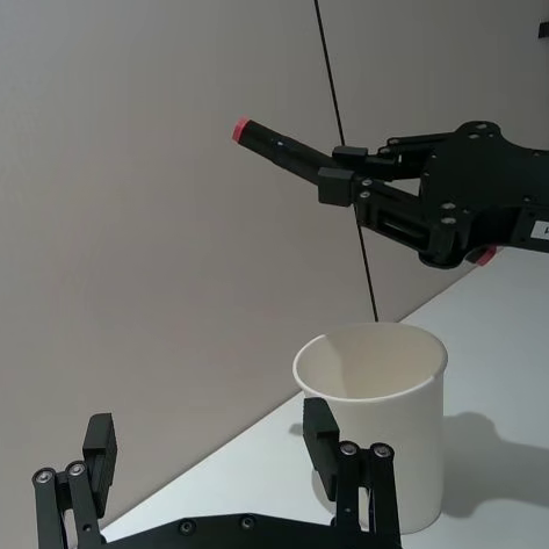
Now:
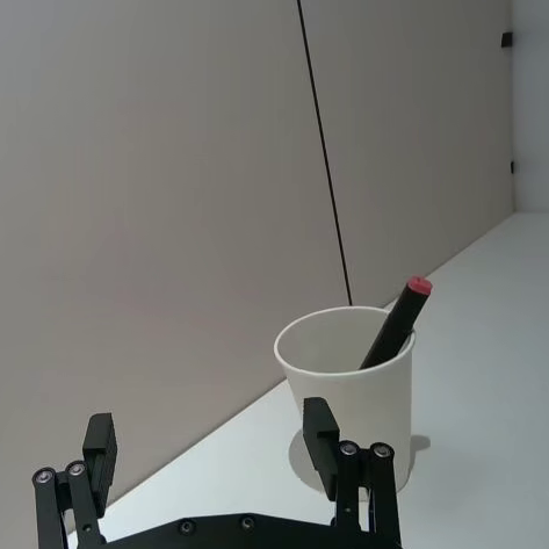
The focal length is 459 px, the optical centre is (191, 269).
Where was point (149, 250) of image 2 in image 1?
[164, 260]
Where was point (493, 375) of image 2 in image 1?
[532, 397]
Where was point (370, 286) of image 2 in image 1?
[398, 298]
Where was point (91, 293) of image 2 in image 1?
[104, 304]
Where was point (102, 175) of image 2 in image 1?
[117, 184]
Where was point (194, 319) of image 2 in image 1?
[211, 332]
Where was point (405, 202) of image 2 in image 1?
hidden
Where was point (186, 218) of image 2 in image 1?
[203, 228]
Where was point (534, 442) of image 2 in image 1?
out of view
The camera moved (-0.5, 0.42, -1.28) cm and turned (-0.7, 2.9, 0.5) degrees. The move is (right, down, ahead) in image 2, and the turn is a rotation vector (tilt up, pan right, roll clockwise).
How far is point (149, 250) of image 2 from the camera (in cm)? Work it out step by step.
Match in image 1: (164, 260)
Lens distortion: small
Corrected for the turn = (164, 260) rotated by (0.7, -2.9, -0.5) degrees = (140, 255)
Disparity in x = 140 − 149 = -9 px, too small to triangulate
Estimated depth ≈ 36.1 cm
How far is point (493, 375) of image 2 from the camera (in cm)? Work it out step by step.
Match in image 1: (532, 397)
Lens distortion: too large to triangulate
Estimated depth ≈ 39.2 cm
